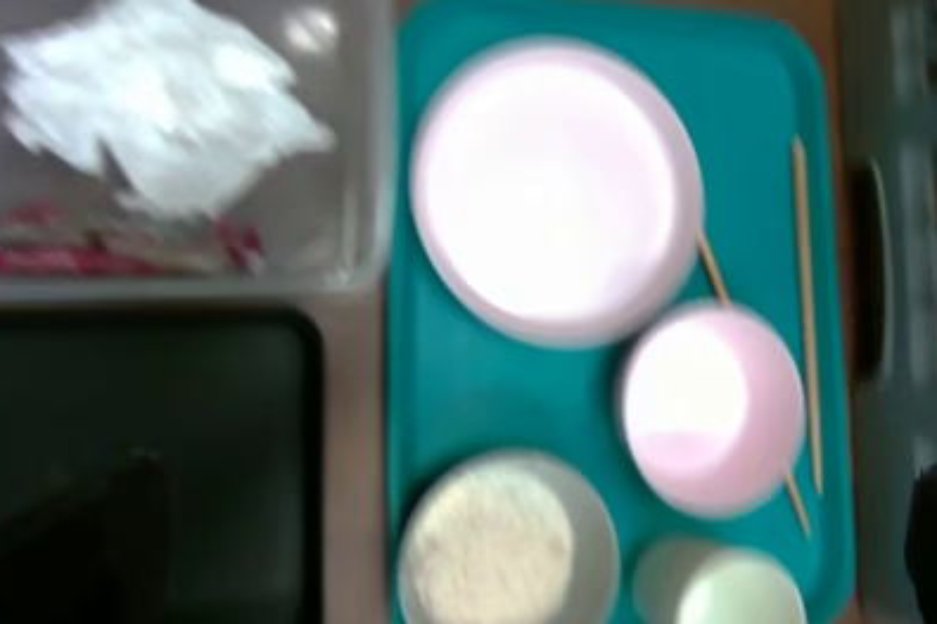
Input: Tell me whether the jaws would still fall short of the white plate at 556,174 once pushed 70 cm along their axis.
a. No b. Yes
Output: a.
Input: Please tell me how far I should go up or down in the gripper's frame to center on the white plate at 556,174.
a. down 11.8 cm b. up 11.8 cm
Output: a.
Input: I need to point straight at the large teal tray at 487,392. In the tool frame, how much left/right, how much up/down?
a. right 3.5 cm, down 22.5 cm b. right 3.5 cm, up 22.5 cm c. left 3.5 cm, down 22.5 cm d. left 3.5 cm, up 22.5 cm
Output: c.
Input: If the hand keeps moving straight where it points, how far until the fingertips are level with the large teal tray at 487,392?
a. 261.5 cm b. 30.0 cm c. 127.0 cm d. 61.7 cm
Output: b.
